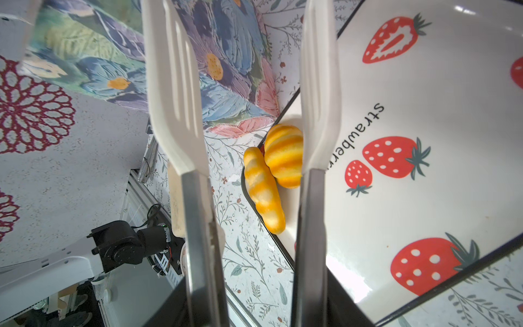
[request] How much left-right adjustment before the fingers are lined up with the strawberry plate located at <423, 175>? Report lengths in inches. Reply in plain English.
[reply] The lateral offset of the strawberry plate located at <423, 175> from the gripper fingertips is 7.2 inches to the right.
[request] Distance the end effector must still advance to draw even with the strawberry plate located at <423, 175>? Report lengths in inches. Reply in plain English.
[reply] The approach depth from the fingertips to the strawberry plate located at <423, 175> is about 4.3 inches.
